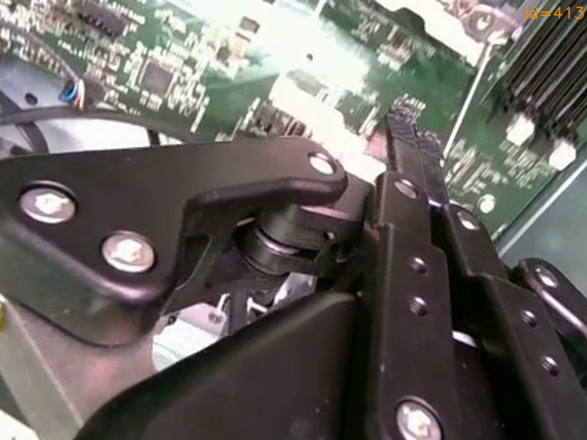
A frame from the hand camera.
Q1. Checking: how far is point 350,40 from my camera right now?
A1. 21.1 centimetres

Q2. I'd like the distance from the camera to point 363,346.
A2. 7.6 centimetres

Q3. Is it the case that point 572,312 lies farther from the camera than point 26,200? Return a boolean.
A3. True

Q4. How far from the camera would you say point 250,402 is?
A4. 6.6 centimetres

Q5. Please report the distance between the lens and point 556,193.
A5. 22.7 centimetres

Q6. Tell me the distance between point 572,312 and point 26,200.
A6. 9.5 centimetres

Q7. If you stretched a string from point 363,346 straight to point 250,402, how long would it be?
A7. 1.8 centimetres

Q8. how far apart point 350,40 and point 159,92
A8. 8.1 centimetres

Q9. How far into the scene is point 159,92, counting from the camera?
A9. 23.6 centimetres

